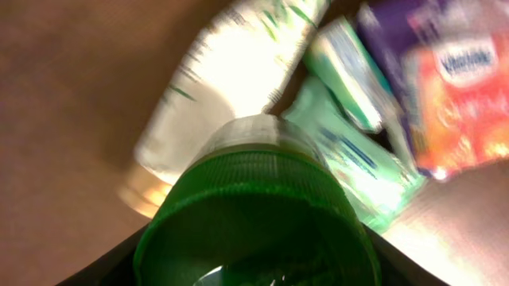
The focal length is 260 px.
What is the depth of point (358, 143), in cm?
18.6
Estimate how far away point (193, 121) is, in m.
0.17
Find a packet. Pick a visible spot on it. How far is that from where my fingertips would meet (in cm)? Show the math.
Where the fingertips would meet: at (251, 236), depth ≈ 9.5 cm
Packet: at (380, 183), depth ≈ 18.7 cm
Forward = object depth - fingertip depth = 18.7 - 9.5 = 9.2 cm
Right of the fingertips ≈ 9.4 cm
Down from the fingertips ≈ -0.4 cm
Straight-line distance = √(forward² + right² + down²) = √(9.2² + 9.4² + (-0.4)²) = 13.2 cm
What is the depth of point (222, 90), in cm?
17.4
